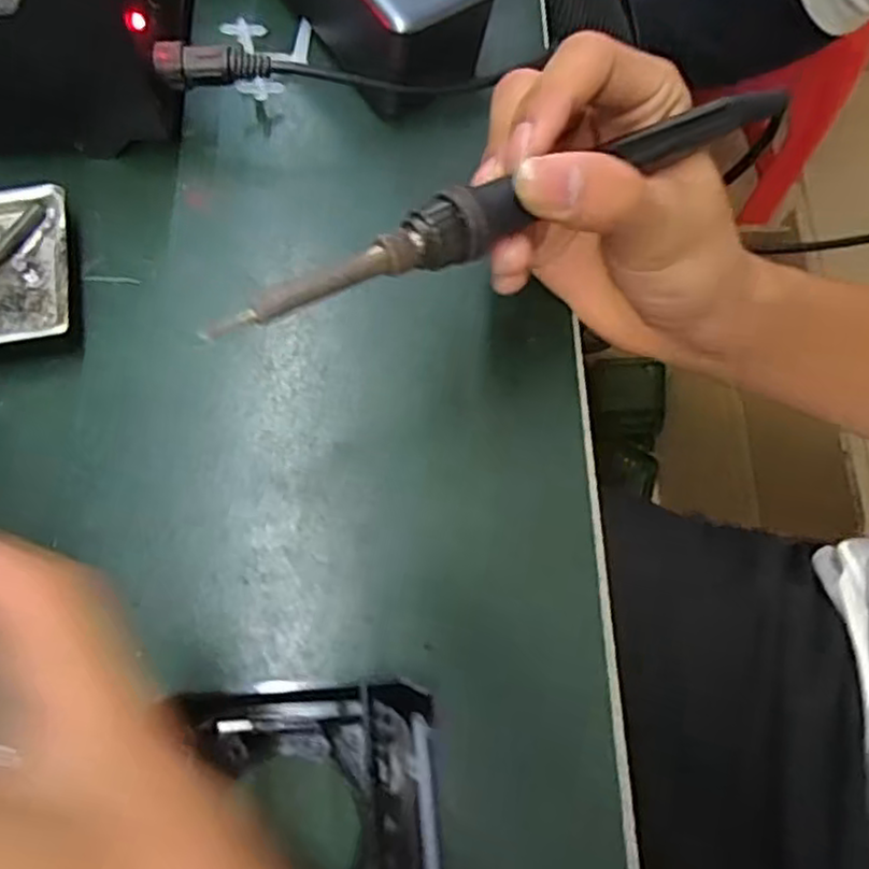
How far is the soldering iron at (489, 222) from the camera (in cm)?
22.5
